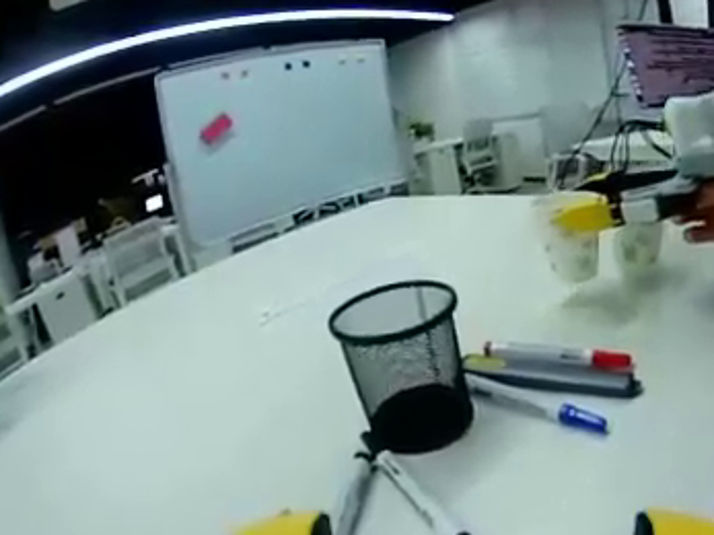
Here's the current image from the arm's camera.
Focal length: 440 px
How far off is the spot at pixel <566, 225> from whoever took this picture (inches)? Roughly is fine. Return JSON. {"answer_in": 14}
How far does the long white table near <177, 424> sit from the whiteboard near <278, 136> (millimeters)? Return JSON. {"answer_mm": 1204}
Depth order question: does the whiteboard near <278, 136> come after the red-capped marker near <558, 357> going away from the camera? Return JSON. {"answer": true}
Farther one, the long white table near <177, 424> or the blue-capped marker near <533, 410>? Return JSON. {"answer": "long white table"}
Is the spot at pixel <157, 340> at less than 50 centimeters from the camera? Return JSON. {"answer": false}
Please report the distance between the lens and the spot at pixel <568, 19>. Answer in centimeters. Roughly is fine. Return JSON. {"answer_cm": 416}
